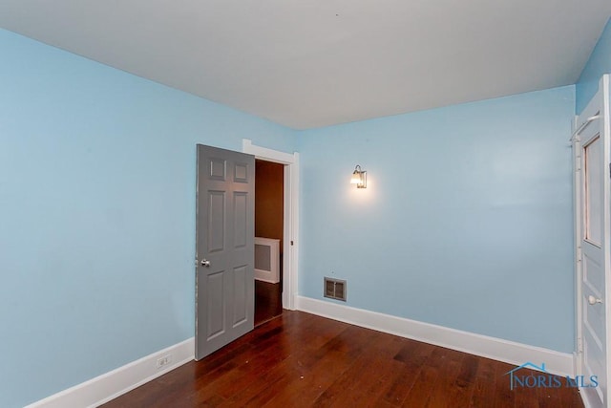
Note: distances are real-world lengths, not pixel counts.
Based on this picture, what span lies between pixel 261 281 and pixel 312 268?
1.91m

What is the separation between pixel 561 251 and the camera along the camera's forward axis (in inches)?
99.6

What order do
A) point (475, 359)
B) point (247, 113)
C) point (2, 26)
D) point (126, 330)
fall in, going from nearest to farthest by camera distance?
point (2, 26), point (126, 330), point (475, 359), point (247, 113)

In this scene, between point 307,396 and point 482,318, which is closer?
point 307,396

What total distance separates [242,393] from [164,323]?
928 millimetres

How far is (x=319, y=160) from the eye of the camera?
4.03 meters

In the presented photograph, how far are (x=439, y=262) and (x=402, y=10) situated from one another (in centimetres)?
246

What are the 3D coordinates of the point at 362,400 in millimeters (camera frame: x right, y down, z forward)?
(436, 1510, 2211)

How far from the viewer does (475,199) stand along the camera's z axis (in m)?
2.92

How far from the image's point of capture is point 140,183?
2439mm

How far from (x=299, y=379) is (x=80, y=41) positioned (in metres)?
3.01

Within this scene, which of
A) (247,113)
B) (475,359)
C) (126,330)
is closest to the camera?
(126,330)

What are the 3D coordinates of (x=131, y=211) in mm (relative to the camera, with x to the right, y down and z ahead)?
(-1438, 63, 2377)

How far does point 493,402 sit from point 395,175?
2.24 meters

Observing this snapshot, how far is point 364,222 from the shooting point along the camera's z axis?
3.62m

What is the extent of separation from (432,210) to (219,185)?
2310 millimetres

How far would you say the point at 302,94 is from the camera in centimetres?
278

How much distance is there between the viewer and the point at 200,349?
2744 millimetres

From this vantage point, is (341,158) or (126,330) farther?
(341,158)

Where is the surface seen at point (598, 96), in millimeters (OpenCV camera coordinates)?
(1706, -629, 1679)

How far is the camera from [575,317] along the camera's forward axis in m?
2.44

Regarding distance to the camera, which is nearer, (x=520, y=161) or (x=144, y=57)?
(x=144, y=57)

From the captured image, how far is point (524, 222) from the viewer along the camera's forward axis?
2.68m
